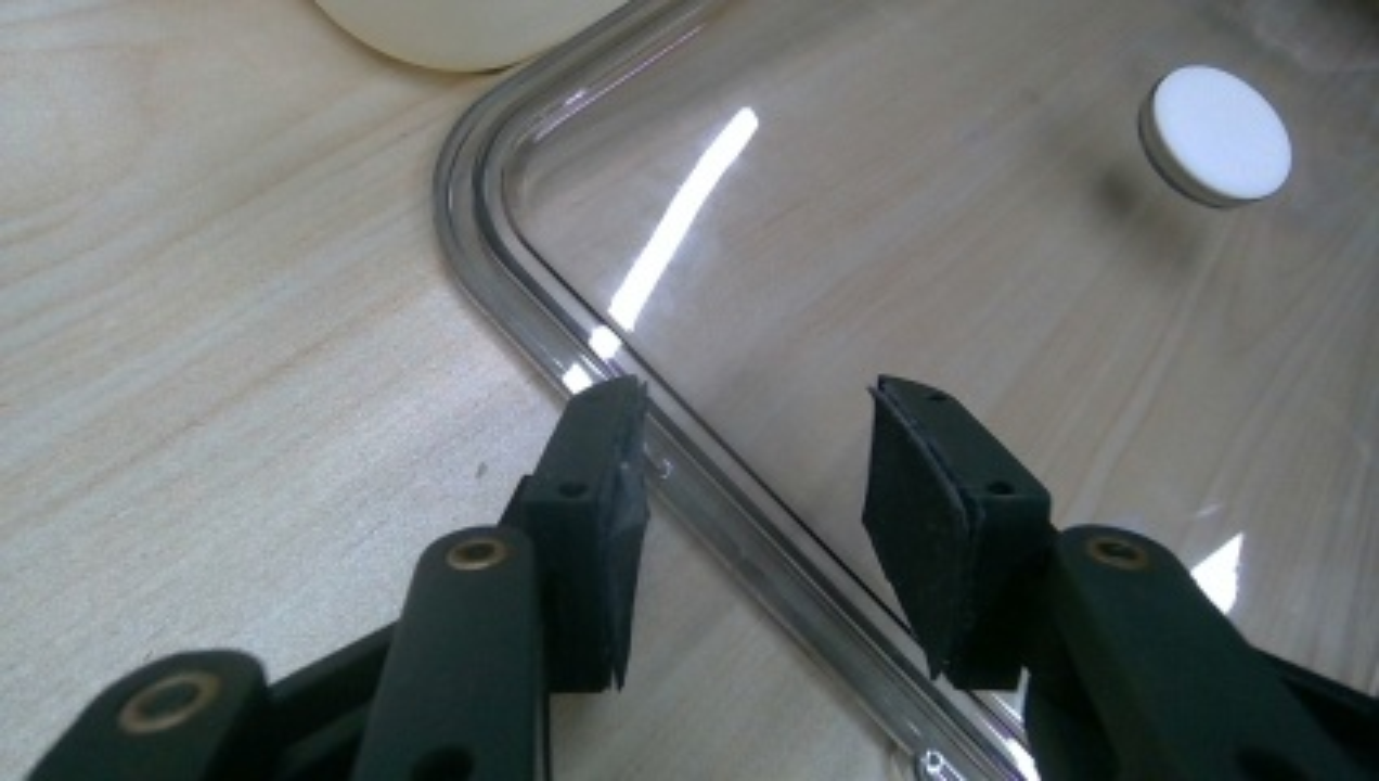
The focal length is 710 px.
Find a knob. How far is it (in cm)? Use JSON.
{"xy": [1218, 135], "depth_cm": 17.1}
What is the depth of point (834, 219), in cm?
14.9
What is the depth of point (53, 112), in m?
0.109
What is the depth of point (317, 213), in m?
0.115
